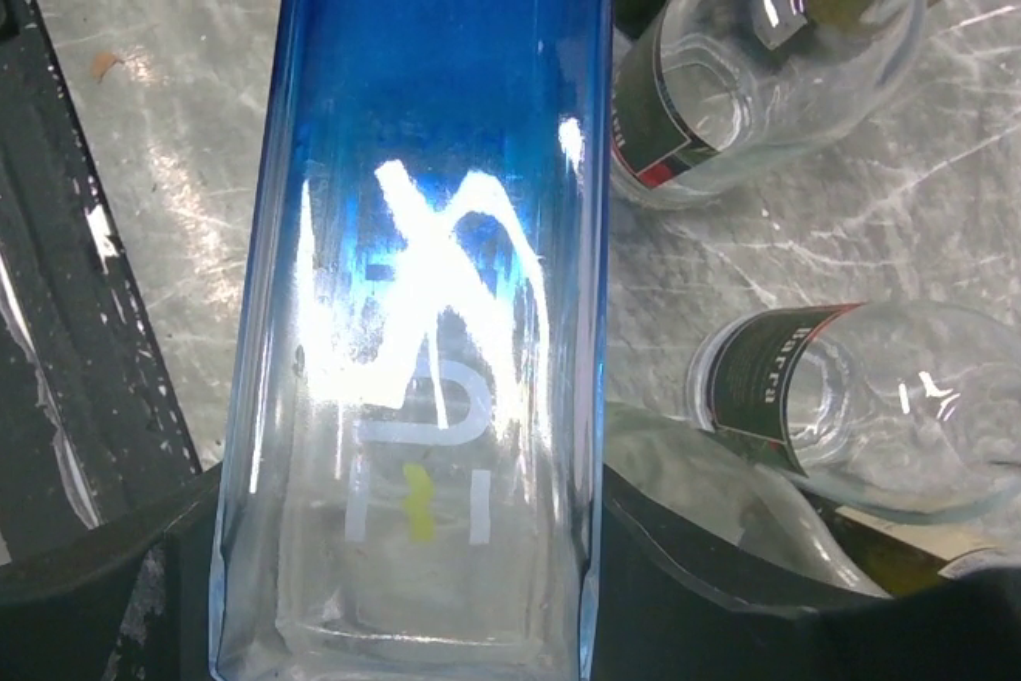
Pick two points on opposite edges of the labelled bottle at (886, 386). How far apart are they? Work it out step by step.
Real size ~ 8.8 cm
Opposite edges: (886, 302), (886, 517)
Size in pixels = 517 - 302 = 215 px
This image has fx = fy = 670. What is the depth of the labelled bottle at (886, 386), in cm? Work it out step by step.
Distance from the camera = focal length * real size / size in pixels = 670 * 8.8 / 215 = 27.4 cm
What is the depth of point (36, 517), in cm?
38.2
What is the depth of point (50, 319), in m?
0.38
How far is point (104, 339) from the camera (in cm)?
38.2
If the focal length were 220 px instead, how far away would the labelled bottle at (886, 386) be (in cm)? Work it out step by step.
Distance from the camera = focal length * real size / size in pixels = 220 * 8.8 / 215 = 9.0 cm
